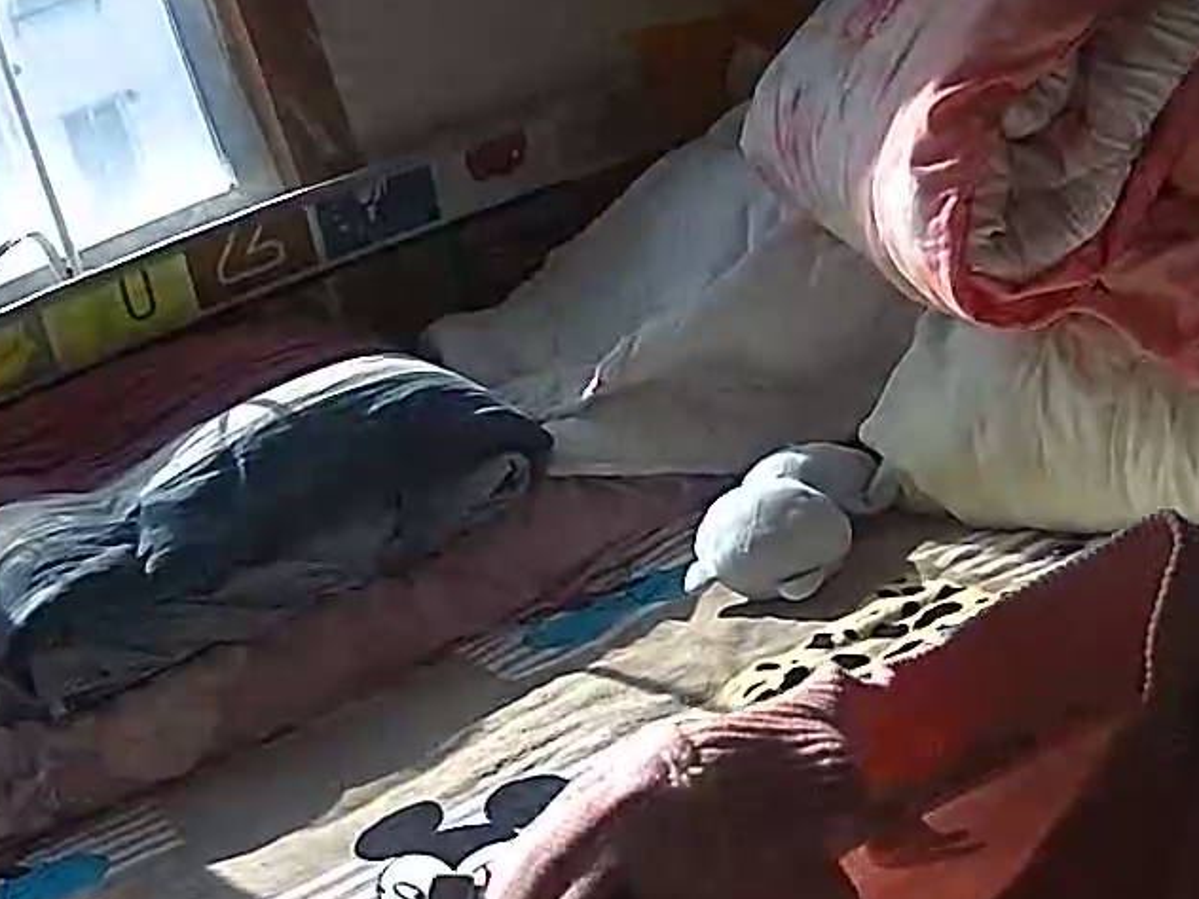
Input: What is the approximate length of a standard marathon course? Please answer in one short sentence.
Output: A standard marathon course is approximately 42.2 kilometres long.
Input: Is the small plush toy at column 778, row 530 small enough across to fit a 60 mm opening? (Y/N)
Output: N
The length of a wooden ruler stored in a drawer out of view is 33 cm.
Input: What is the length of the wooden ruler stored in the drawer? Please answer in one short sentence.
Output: The wooden ruler is 33 cm long.
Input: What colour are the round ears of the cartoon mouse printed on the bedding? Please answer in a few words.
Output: The ears are black.
Input: Give the depth of the small plush toy at column 778, row 530 relative to the camera. [mm]
Output: 1133 mm
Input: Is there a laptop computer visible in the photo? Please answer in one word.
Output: No
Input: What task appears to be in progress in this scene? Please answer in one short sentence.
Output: Bedding and clothing on a bed appear to be in the process of being tidied.
